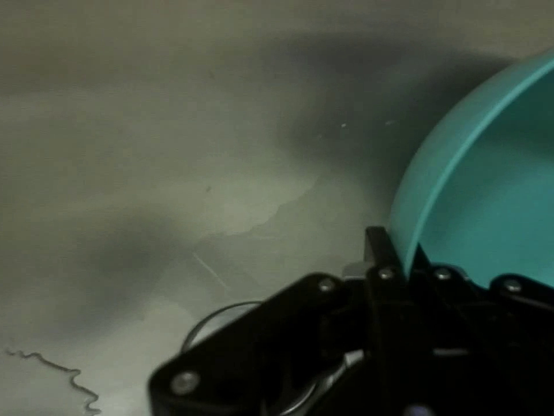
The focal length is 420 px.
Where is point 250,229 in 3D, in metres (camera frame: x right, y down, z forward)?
(-0.016, 0.013, 0.262)

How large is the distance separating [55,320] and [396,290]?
10.21 inches

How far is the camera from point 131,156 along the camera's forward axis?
0.253 meters

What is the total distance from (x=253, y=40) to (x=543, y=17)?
15.1 centimetres

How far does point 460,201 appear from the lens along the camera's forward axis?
0.699 ft

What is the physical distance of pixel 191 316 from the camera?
0.286 m

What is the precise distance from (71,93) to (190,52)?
7.1cm

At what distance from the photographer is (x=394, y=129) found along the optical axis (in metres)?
0.235

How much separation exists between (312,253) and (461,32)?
0.150m

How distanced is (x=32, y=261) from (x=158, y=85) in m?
0.141

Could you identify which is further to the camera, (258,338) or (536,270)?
(536,270)

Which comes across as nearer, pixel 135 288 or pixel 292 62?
pixel 292 62

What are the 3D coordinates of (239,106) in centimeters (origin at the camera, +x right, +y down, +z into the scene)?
(-2.0, -5.7, 23.9)

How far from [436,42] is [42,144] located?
227 mm

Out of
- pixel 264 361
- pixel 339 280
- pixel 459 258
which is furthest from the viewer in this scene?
pixel 459 258

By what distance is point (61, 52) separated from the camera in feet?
0.780

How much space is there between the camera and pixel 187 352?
0.095 metres

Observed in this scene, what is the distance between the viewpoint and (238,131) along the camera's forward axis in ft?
0.799

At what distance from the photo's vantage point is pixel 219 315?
11.20 inches

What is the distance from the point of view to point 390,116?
9.18 inches

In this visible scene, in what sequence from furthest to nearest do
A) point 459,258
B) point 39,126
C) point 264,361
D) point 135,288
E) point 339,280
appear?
point 135,288 > point 39,126 > point 459,258 > point 339,280 > point 264,361

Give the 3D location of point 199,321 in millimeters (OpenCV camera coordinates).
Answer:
(-51, 76, 287)

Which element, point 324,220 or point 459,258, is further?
point 324,220
